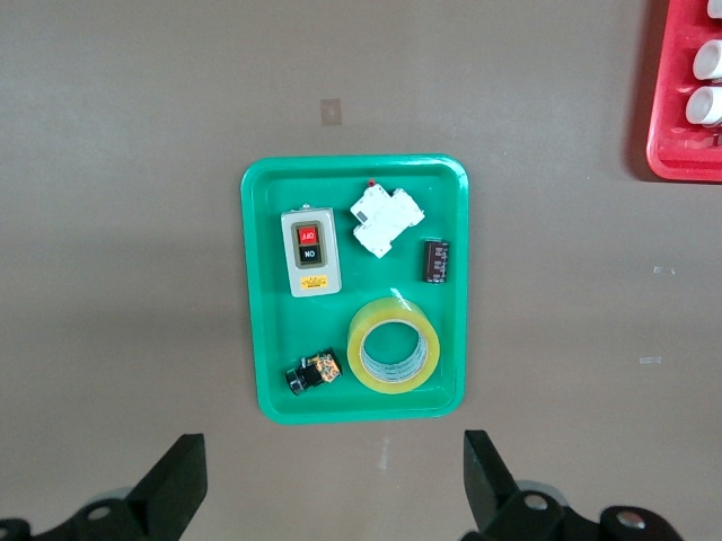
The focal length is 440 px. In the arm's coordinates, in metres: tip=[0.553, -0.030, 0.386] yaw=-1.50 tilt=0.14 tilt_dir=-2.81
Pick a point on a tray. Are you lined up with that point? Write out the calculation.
Tray: at (352, 161)
Going straight down, the gripper lands at: (344, 256)
Offset right in the picture ≈ 0.012 m
Offset up in the picture ≈ 0.113 m
Picture right, in the arm's axes = (cos(yaw), sin(yaw)) = (cos(-1.50), sin(-1.50)) = (0.071, -0.997)
Picture up, in the arm's axes = (-sin(yaw), cos(yaw)) = (0.997, 0.071)
Move = offset right × picture right + offset up × picture up = 0.012 × (0.071, -0.997) + 0.113 × (0.997, 0.071) = (0.114, -0.004) m
Goal = tip + move = (0.553, -0.030) + (0.114, -0.004) = (0.667, -0.034) m
Distance to move = √(0.114² + (-0.004)²) = 0.114 m
Lined up (within 0.02 m)? 0.114 ≥ 0.02, so no
